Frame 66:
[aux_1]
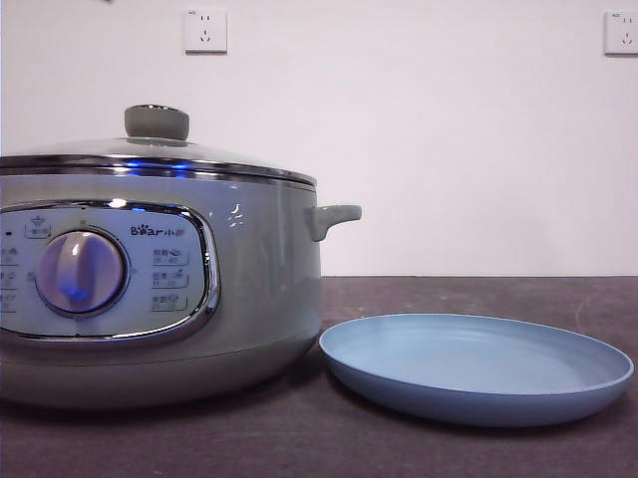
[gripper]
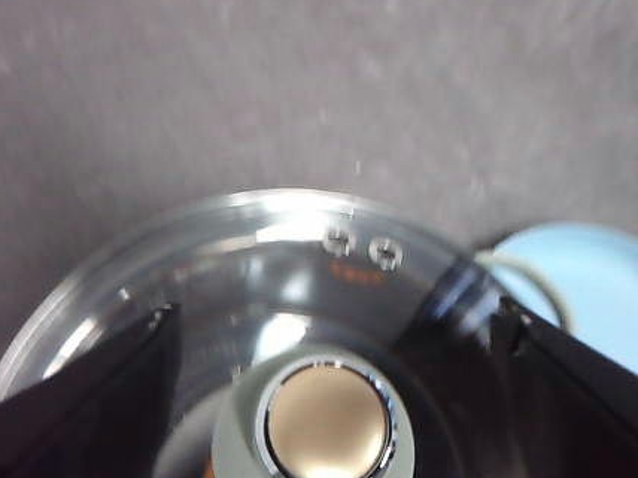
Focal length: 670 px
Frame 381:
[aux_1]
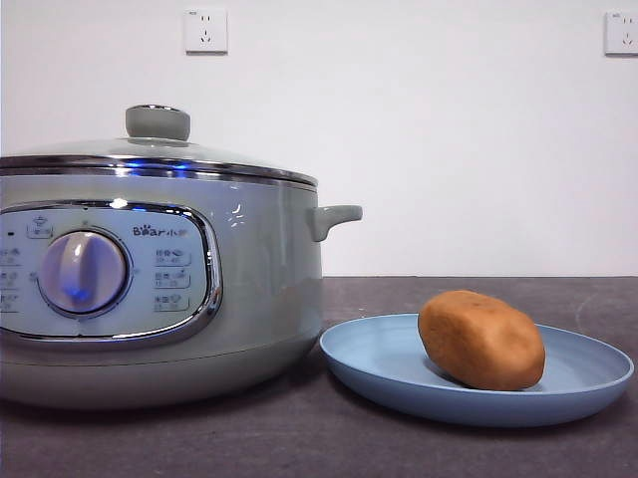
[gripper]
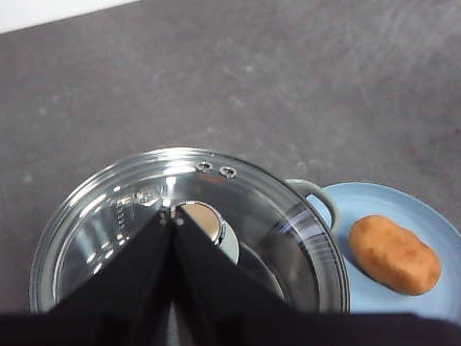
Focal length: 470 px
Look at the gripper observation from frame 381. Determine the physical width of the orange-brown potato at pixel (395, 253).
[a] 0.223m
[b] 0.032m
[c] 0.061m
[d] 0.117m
c
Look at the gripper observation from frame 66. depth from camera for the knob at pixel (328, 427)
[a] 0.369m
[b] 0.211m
b
